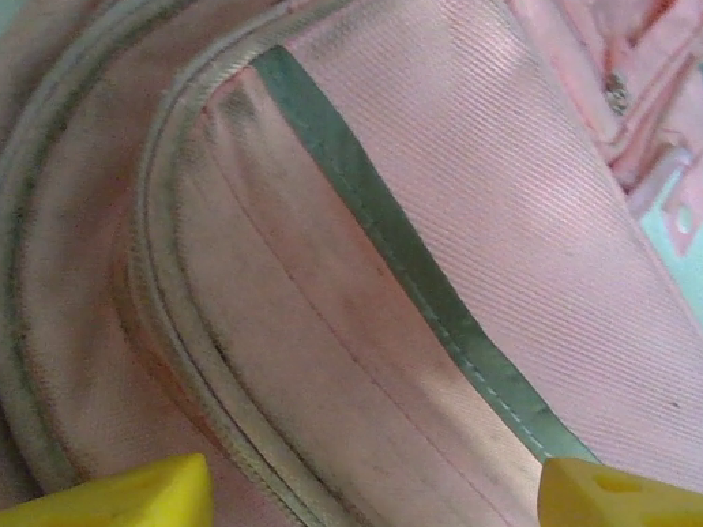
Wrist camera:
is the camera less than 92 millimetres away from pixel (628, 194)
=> No.
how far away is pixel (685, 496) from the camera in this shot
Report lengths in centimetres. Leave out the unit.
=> 7.3
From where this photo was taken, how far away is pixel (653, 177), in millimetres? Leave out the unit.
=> 215
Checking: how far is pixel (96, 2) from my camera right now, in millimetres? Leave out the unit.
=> 154
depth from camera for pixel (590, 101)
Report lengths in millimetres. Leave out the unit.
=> 197
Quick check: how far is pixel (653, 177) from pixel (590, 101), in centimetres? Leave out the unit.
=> 4.6
